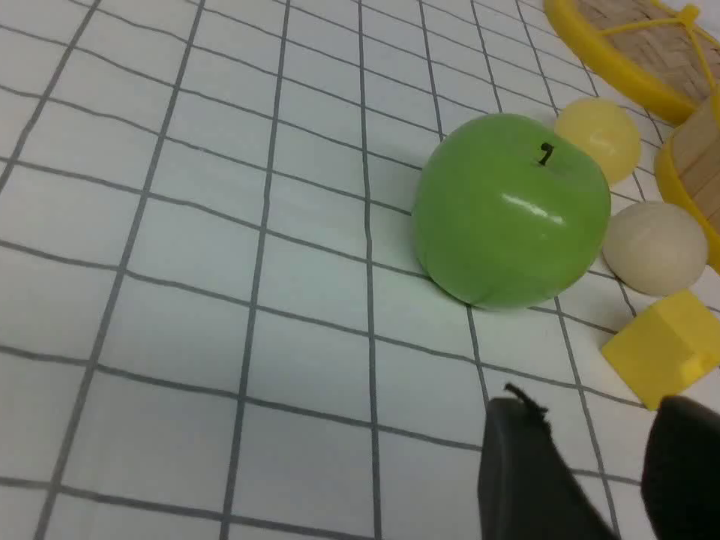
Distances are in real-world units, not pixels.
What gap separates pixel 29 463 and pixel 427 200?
0.17 metres

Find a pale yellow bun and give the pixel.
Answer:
[598,137]

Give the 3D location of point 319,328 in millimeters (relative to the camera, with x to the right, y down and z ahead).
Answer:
(-16, 22, 258)

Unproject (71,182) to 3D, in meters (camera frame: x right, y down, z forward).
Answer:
(-0.110, -0.034, 0.256)

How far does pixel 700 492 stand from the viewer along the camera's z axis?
10.0 cm

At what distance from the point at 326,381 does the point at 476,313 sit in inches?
3.36

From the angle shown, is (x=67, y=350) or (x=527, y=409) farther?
(x=67, y=350)

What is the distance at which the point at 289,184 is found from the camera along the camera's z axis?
0.999 feet

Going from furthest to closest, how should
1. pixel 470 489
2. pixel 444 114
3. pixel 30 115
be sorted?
pixel 444 114 → pixel 30 115 → pixel 470 489

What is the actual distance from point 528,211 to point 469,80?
0.21m

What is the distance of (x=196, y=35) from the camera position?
35.1 centimetres

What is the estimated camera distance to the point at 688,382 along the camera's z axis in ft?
0.95

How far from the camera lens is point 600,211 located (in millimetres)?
268

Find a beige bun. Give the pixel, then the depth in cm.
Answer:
(655, 247), 34.4 cm

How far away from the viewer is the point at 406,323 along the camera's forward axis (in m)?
0.28

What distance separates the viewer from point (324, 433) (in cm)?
22.9

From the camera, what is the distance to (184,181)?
28.0cm

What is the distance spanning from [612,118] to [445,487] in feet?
0.84

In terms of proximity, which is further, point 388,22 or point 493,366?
point 388,22

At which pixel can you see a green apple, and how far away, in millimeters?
[510, 210], 254 millimeters
